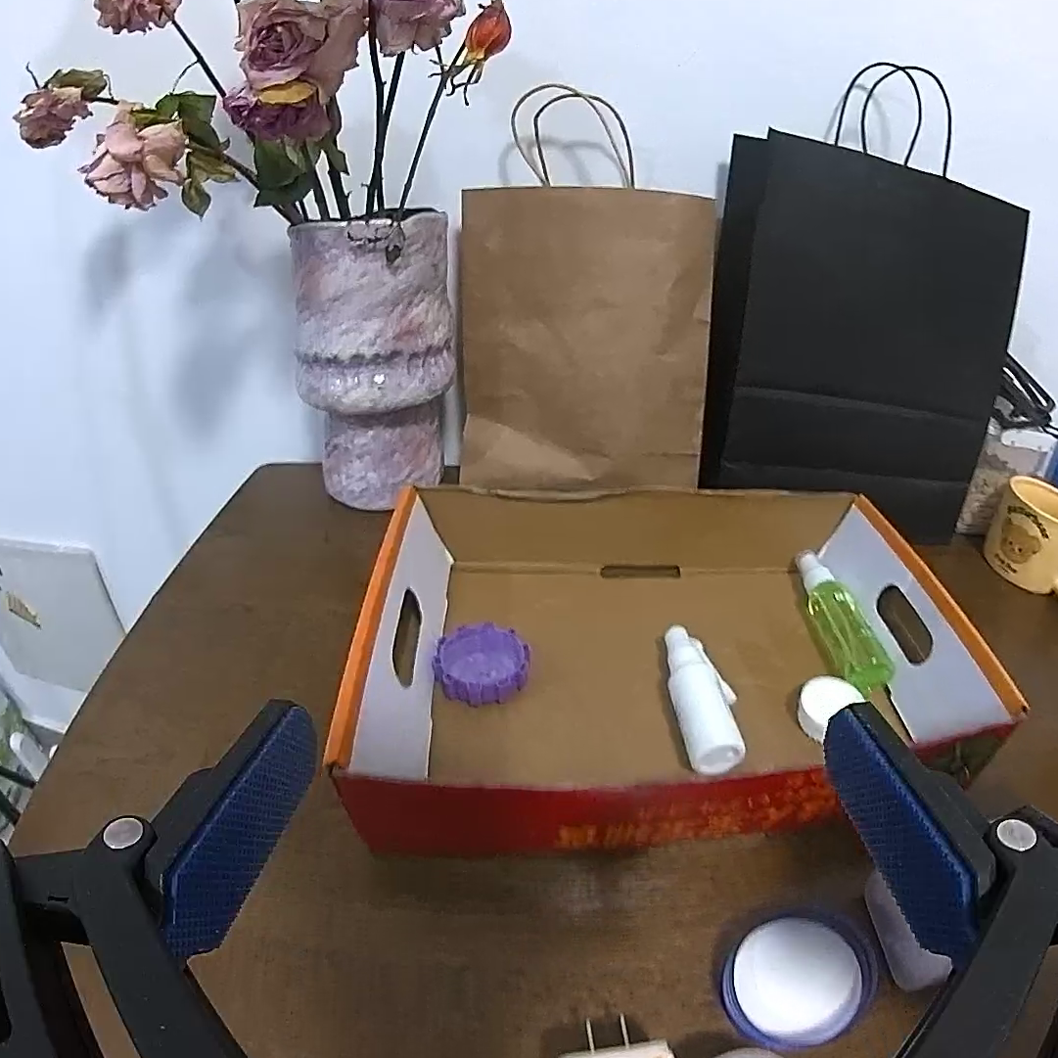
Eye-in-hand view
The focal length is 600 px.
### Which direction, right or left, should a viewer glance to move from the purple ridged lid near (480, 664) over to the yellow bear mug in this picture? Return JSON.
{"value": "right"}

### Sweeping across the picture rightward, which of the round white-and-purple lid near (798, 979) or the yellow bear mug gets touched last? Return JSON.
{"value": "the yellow bear mug"}

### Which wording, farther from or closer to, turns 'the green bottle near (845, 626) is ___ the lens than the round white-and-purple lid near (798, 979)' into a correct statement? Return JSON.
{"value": "farther from"}

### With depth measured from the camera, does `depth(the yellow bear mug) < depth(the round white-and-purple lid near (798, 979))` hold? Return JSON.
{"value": "no"}

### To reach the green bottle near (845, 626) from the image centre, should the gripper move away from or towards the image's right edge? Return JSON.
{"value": "towards"}

